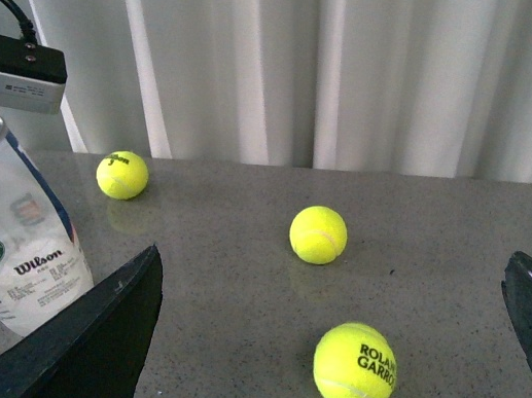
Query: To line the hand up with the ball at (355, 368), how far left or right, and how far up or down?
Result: That's 4.0cm to the right and 22.0cm down.
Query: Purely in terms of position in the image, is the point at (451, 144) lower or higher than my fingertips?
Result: The point at (451, 144) is higher in the image.
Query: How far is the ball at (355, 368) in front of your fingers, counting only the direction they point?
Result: The ball at (355, 368) is 11.8cm ahead.
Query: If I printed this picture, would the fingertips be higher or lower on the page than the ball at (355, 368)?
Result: In the picture, the fingertips appear higher than the ball at (355, 368).
